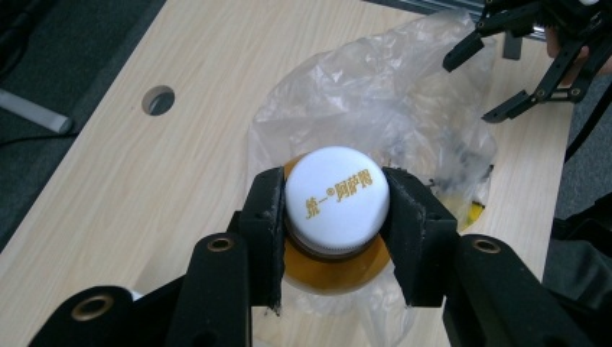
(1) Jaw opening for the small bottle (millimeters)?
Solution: 27
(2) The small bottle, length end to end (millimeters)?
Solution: 49
